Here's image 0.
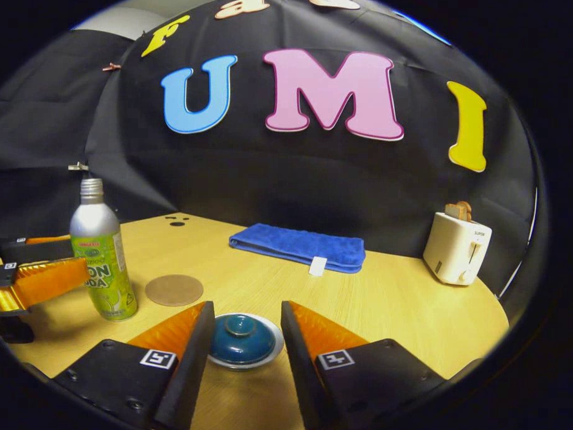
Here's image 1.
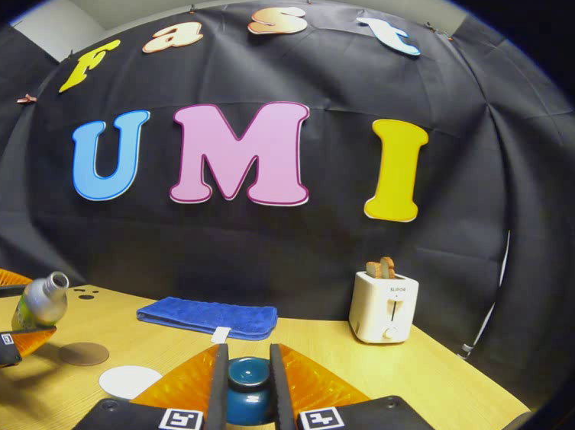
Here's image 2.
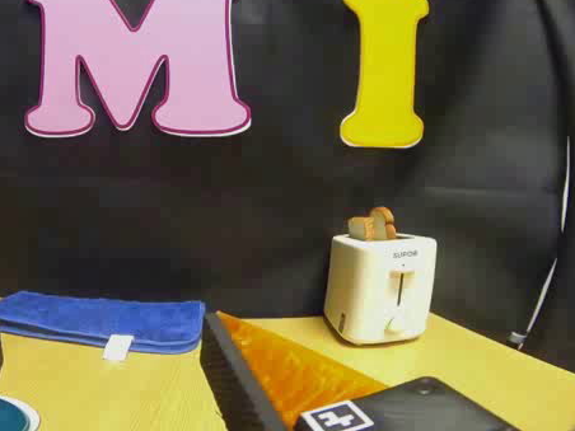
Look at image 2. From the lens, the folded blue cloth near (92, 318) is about 523 millimeters away.
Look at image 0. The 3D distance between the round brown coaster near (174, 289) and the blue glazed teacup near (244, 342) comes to 197 millimeters.
